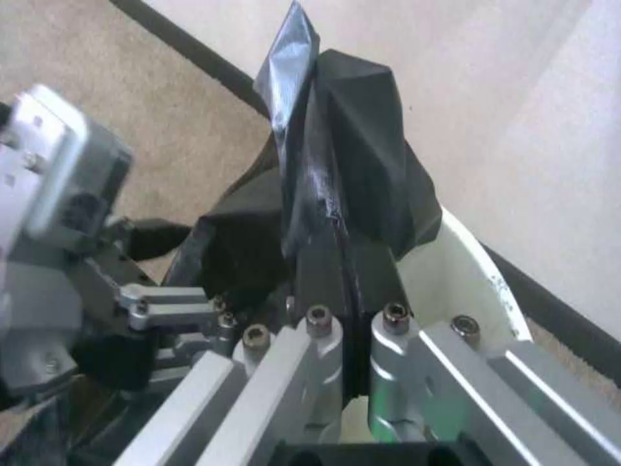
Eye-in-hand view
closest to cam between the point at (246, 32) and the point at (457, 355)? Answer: the point at (457, 355)
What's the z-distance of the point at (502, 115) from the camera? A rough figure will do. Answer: about 0.41 m
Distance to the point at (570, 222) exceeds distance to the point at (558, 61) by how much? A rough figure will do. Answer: about 0.09 m
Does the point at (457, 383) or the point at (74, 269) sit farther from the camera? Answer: the point at (74, 269)
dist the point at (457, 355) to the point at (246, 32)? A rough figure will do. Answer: about 0.65 m
